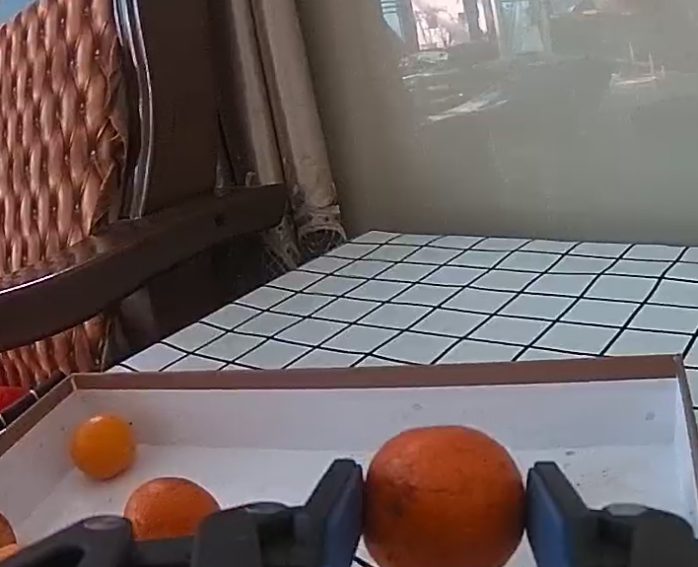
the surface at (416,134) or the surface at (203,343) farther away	The surface at (416,134).
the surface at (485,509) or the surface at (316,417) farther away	The surface at (316,417).
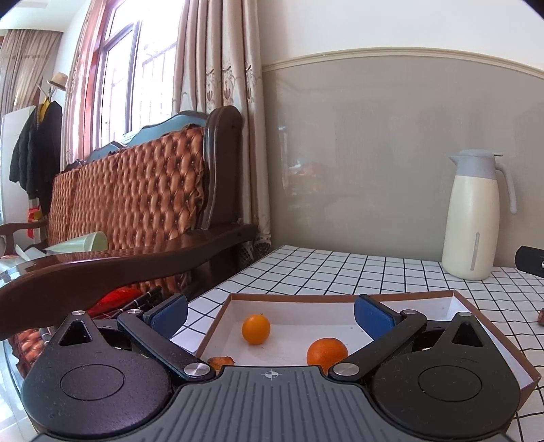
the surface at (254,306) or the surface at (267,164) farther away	The surface at (267,164).
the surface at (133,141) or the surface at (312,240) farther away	The surface at (133,141).
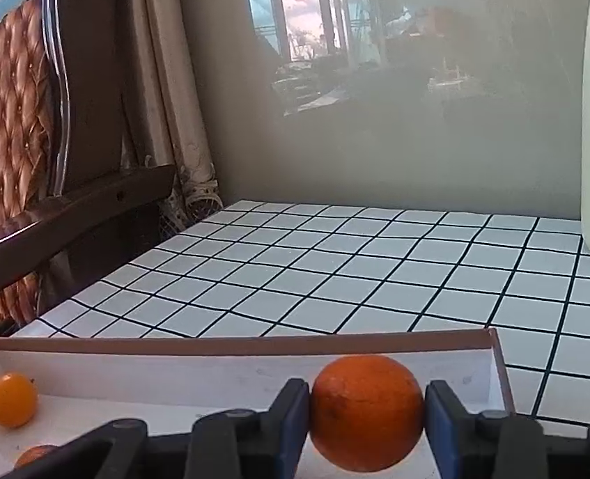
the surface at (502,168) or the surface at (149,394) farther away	The surface at (502,168).
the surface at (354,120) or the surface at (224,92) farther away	The surface at (224,92).
